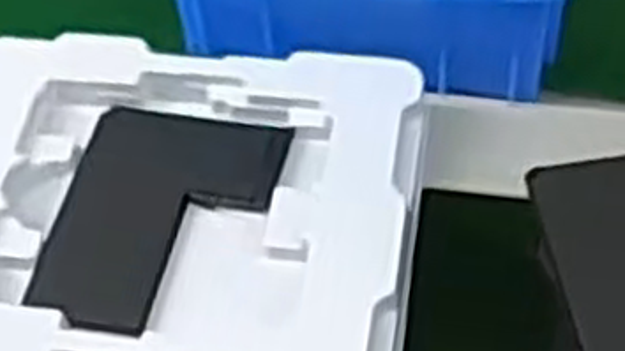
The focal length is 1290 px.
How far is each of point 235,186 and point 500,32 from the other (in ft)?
0.31

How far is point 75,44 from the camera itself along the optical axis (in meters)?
0.42

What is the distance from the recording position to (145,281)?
0.37 metres

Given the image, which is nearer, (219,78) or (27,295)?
(27,295)

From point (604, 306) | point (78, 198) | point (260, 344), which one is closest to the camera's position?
point (604, 306)

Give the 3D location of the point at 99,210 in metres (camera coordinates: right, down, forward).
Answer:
(-0.062, 0.010, 0.386)

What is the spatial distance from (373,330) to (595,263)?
6.3 cm

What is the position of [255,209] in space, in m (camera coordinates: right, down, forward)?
(-0.017, 0.010, 0.381)

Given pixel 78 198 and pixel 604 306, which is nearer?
pixel 604 306

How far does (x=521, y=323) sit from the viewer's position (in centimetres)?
36.8

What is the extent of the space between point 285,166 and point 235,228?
0.086 feet

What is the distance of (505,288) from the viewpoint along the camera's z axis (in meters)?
0.38

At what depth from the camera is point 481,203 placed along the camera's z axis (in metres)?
0.40

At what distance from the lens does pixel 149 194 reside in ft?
1.28

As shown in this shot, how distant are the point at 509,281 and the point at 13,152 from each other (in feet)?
0.50

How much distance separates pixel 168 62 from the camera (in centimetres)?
41.4

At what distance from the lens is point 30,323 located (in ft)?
1.16

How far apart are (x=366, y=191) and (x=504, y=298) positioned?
5.1 centimetres

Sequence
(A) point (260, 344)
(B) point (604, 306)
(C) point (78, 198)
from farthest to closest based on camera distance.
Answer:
(C) point (78, 198)
(A) point (260, 344)
(B) point (604, 306)

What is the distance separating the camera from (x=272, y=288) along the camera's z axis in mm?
360

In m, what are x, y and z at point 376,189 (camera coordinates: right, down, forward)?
(0.019, 0.004, 0.376)

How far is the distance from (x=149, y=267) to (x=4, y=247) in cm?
4.1

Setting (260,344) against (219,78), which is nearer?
(260,344)
